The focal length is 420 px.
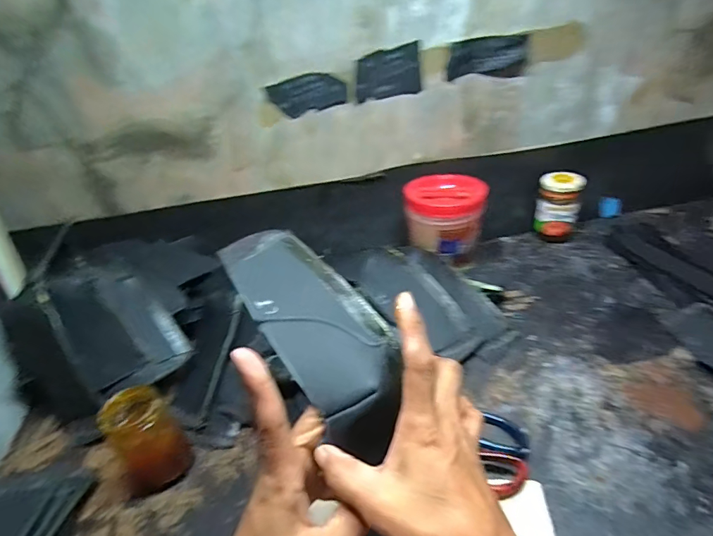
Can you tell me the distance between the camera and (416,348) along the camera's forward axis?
0.258m

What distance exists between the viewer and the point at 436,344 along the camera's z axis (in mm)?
551

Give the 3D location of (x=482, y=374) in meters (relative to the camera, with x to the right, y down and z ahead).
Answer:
(0.161, 0.135, 0.537)

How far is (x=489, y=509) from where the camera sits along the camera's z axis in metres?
0.233

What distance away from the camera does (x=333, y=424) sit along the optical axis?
276 millimetres

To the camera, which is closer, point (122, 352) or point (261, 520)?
point (261, 520)

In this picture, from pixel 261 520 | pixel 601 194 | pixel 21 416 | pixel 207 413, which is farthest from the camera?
pixel 601 194

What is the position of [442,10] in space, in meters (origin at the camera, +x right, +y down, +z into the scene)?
(0.120, -0.358, 0.583)

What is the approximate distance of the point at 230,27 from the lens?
1.860 ft

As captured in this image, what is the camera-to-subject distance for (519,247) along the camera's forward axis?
74.7 cm

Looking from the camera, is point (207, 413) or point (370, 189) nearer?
point (207, 413)

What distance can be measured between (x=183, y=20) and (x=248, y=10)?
8.9cm

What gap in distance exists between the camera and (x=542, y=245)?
2.449 ft

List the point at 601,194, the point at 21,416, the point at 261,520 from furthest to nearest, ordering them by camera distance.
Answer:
the point at 601,194, the point at 21,416, the point at 261,520

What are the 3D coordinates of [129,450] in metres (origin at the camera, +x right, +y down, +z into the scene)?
(-0.222, 0.178, 0.411)

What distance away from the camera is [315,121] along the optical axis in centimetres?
64.3

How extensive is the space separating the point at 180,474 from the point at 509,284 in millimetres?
522

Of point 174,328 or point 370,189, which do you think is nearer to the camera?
point 174,328

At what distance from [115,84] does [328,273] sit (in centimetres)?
49.0

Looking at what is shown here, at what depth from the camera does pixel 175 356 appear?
0.543m

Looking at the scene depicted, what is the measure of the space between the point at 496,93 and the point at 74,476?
0.753 meters

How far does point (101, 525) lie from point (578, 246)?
77.7 centimetres

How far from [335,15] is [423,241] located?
0.339 meters
